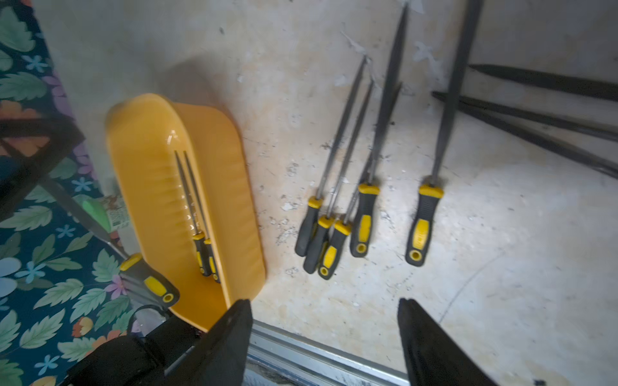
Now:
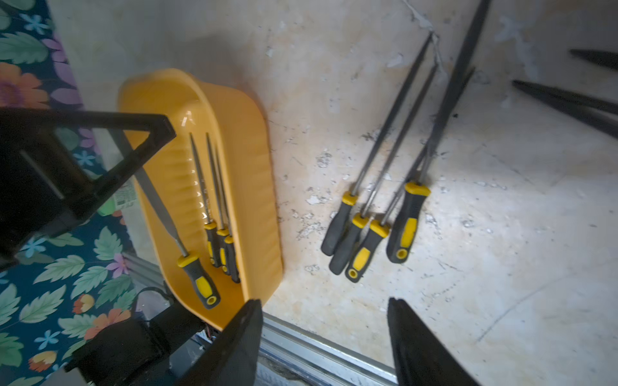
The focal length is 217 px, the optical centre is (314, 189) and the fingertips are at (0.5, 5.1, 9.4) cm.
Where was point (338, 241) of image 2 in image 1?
[308, 242]
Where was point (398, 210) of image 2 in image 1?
[356, 209]
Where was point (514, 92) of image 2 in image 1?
[434, 101]
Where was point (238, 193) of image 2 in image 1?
[214, 201]
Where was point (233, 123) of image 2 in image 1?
[206, 137]
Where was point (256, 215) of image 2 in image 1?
[232, 219]
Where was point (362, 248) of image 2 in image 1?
[329, 246]
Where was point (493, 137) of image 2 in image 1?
[423, 140]
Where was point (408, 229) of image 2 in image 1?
[364, 225]
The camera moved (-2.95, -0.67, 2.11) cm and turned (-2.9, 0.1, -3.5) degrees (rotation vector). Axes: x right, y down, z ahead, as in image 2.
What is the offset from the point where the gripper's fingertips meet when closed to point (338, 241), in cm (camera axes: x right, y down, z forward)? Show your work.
In image 1: (308, 242)
Lens distortion: small
Corrected for the turn = (308, 242) rotated by (2.9, -0.1, 3.5) degrees = (305, 230)
Parallax in x = 305 − 338 = -33 px
Pixels from centre = 305 − 314 = -9 px
Depth = (focal length × move right − pixels from centre × move ahead) ÷ parallax = (217 × (-2.95) − (-9) × 2.11) ÷ (-33) = (-640.15 − (-18.99)) ÷ (-33) = -621.16 ÷ (-33) = 18.8 cm
Right of the camera ≈ 2.0 cm
Down from the camera ≈ 4.2 cm
Offset = (right, down, depth) − fingertips = (2.0, 4.2, 18.8) − (0.5, 5.1, 9.4) = (1.5, -0.9, 9.4) cm
Between the fingers? no
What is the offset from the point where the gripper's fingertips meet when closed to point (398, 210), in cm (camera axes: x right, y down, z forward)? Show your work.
In image 1: (356, 209)
Lens distortion: small
Corrected for the turn = (356, 209) rotated by (2.9, -0.1, 3.5) degrees = (354, 200)
Parallax in x = 354 − 398 = -44 px
Pixels from centre = 354 − 314 = 40 px
Depth = (focal length × move right − pixels from centre × move ahead) ÷ parallax = (217 × (-2.95) − 40 × 2.11) ÷ (-44) = (-640.15 − 84.4) ÷ (-44) = -724.55 ÷ (-44) = 16.5 cm
Right of the camera = (x − centre x) × depth ÷ focal length = (398 − 314) × 16.5 ÷ 217 = 6.4 cm
Down from the camera = (y − centre y) × depth ÷ focal length = (210 − 189) × 16.5 ÷ 217 = 1.6 cm
Offset = (right, down, depth) − fingertips = (6.4, 1.6, 16.5) − (0.5, 5.1, 9.4) = (5.9, -3.5, 7.1) cm
Between the fingers? no
